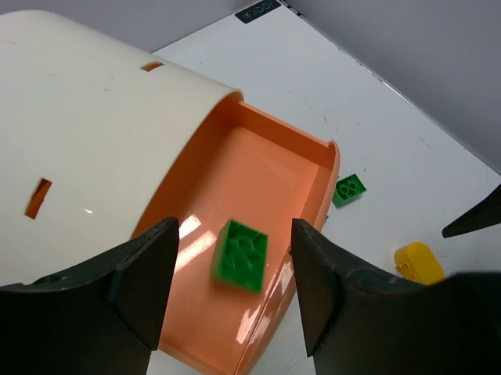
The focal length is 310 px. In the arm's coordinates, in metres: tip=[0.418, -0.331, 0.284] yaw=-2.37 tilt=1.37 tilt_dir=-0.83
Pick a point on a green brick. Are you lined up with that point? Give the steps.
Green brick: at (239, 261)
Where the gripper would land, going straight down: (222, 258)
Offset right in the image: about 0.011 m
Offset up in the image: about -0.001 m
Image right, in the arm's axes = (cos(yaw), sin(yaw)) = (cos(-2.37), sin(-2.37)) = (-0.717, -0.697)
Image up, in the arm's axes = (-sin(yaw), cos(yaw)) = (0.697, -0.717)
Move = offset right * image right + offset up * image up = 0.011 * (-0.717, -0.697) + (-0.001) * (0.697, -0.717) = (-0.009, -0.007) m
New position = tip + move = (0.418, -0.331) + (-0.009, -0.007) = (0.409, -0.338) m
Length of the move = sqrt((-0.009)^2 + (-0.007)^2) = 0.011 m
Lined up (within 0.02 m)? 0.011 < 0.02, so yes
